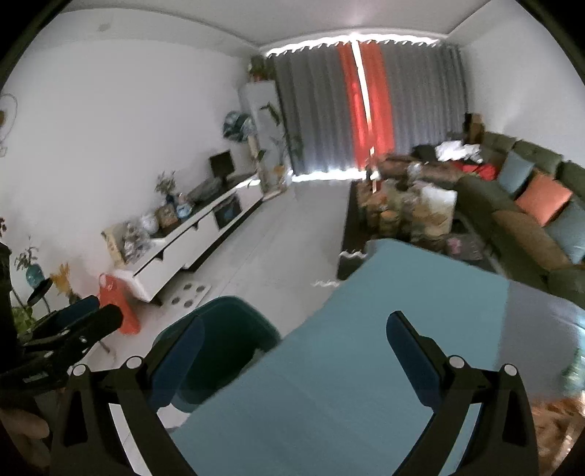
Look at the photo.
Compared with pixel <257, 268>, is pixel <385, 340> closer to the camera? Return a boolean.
True
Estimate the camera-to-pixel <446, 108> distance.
Around 2.27 metres
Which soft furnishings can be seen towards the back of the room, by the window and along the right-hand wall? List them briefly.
Curtains, a sofa, cushions
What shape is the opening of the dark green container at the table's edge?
Rounded, roughly oval
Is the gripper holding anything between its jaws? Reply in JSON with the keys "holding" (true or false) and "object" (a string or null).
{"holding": false, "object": null}
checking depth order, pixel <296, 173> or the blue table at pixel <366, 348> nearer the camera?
The blue table at pixel <366, 348>
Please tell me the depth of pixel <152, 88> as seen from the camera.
Around 1.35 metres
